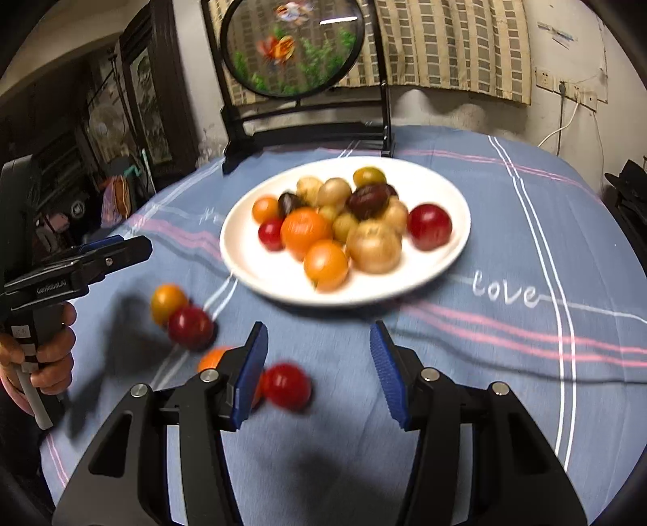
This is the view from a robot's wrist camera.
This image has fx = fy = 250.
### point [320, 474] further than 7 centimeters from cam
Yes

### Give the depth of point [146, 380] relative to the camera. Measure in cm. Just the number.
16.1

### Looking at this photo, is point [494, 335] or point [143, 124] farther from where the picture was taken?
point [143, 124]

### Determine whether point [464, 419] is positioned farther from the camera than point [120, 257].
No

